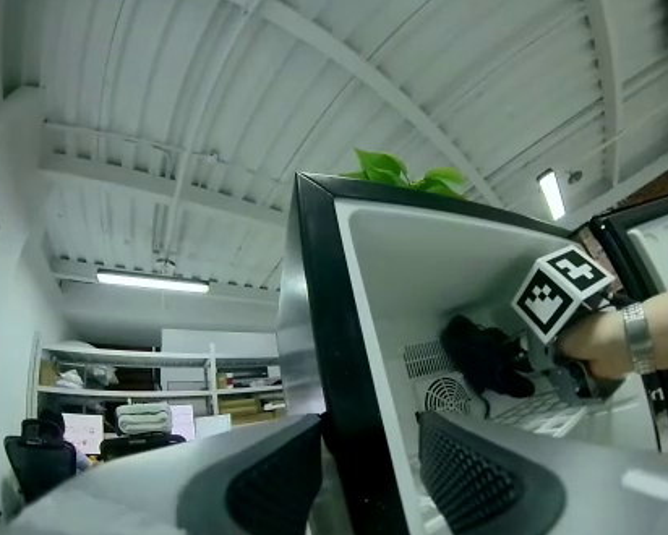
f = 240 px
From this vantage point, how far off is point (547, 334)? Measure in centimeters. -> Estimated at 18.5 centimeters.
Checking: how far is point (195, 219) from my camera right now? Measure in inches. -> Point (195, 219) sits about 93.6 inches away.
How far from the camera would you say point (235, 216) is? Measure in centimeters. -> I'd say 221.4 centimeters.
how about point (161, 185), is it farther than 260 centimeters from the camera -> No
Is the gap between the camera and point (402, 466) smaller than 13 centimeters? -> Yes
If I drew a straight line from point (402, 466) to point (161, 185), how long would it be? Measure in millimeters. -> About 2438 millimeters apart.
